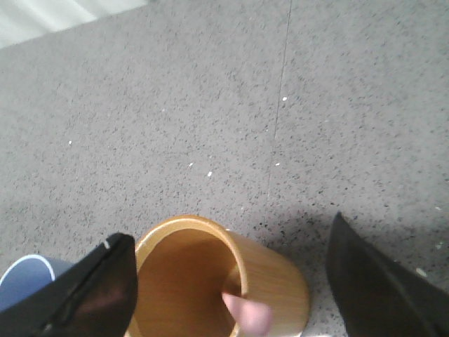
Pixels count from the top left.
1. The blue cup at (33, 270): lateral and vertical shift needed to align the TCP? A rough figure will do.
Jog 17 cm to the left and 13 cm down.
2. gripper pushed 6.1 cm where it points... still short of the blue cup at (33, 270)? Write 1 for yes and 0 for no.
1
